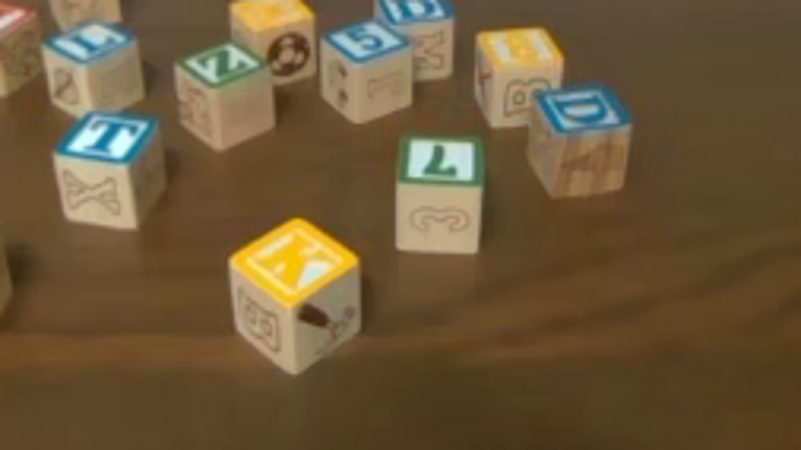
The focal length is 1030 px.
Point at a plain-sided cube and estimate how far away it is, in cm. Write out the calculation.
Location: (292, 270)
Edge pixels: (262, 239), (331, 349)
Span in the image = √((331 - 262)² + (349 - 239)²) = 130 px
True span ≈ 4.0 cm
Depth = focal length × true span / span in the image = 1030 × 4.0 / 130 = 31.7 cm
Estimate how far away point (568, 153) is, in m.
0.383
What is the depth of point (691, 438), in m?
0.297
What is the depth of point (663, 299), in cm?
34.7
